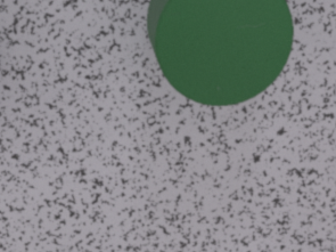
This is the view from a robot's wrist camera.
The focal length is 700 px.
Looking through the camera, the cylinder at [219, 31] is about 197 mm away.
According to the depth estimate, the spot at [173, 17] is 194 mm from the camera.
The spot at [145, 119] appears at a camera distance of 235 mm.
